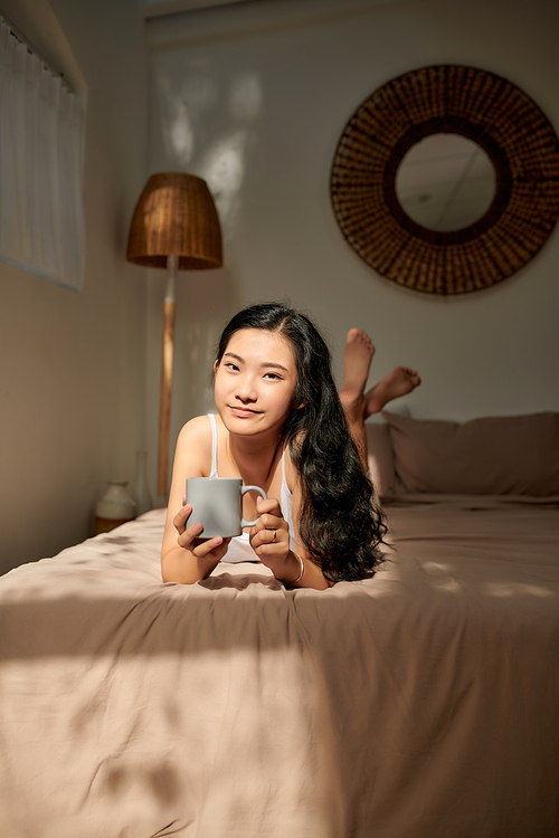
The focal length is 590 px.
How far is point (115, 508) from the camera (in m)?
2.590
